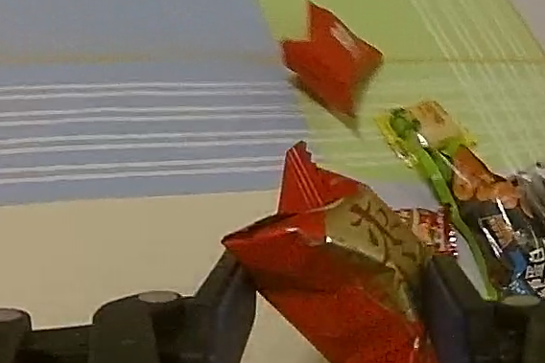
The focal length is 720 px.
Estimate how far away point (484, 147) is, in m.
0.363
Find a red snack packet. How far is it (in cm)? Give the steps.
Position in the image: (332, 61)
Endpoints: (306, 89), (353, 33)
Apparent size = √((353 - 306)² + (89 - 33)²) = 73 px
Real size ≈ 3.5 cm
Depth = focal length · real size / apparent size = 720 · 3.5 / 73 = 34.5 cm
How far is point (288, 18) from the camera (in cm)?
38.1
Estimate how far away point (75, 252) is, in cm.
25.1
